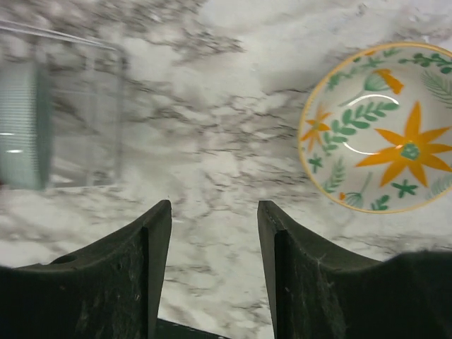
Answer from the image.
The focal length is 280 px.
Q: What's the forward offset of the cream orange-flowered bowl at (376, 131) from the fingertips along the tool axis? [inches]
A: approx. 3.7 in
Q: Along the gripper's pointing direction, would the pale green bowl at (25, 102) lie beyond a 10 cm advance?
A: no
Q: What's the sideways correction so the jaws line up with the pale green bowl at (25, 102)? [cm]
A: 13.5 cm left
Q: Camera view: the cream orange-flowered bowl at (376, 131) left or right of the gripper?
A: right
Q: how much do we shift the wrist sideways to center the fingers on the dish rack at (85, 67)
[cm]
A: 14.4 cm left
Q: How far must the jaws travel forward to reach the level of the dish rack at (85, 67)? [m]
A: approx. 0.199 m
